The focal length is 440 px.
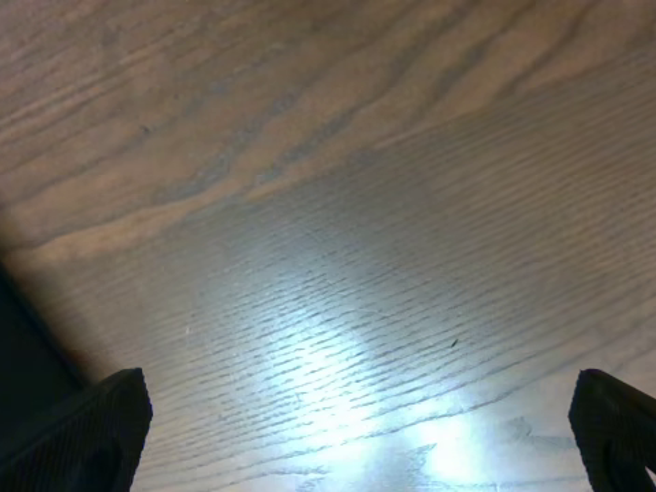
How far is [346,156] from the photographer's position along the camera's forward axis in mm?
231

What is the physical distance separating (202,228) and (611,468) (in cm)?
21.6

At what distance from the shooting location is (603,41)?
0.665 ft

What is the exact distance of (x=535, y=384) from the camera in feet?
0.834

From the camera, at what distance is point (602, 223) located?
22.5 centimetres

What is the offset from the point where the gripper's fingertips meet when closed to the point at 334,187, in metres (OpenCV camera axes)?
(-0.002, -0.065, 0.141)

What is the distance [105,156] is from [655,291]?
30.9 centimetres

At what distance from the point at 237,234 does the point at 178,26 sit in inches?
4.25

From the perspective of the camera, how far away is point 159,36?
0.737 ft

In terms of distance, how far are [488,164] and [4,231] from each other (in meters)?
0.272

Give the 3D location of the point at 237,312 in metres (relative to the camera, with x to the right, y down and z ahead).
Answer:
(-0.052, 0.038, 0.262)

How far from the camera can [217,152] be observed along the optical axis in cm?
23.8

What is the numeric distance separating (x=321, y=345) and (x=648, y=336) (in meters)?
0.187

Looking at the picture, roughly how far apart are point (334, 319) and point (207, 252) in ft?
0.266

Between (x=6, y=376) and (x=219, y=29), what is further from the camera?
(x=6, y=376)

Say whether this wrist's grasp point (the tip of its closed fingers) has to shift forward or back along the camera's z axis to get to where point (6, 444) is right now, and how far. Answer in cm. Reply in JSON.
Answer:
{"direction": "back", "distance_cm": 2.9}

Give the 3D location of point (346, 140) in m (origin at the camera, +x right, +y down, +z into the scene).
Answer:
(0.010, -0.055, 0.229)

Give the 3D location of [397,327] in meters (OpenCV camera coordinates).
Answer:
(0.040, 0.047, 0.254)

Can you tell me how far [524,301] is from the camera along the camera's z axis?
241 millimetres

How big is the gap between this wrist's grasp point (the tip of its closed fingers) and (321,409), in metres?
0.190

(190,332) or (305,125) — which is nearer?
(305,125)

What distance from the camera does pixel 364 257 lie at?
0.802 feet

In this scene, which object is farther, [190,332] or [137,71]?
[190,332]

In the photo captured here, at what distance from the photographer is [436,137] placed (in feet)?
0.732

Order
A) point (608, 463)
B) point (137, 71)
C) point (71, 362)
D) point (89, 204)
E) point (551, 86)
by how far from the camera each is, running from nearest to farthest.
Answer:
point (608, 463), point (551, 86), point (137, 71), point (89, 204), point (71, 362)

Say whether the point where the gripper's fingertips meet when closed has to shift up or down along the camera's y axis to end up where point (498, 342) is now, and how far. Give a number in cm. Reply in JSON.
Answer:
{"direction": "down", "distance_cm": 2.1}

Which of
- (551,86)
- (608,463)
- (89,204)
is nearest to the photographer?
(608,463)
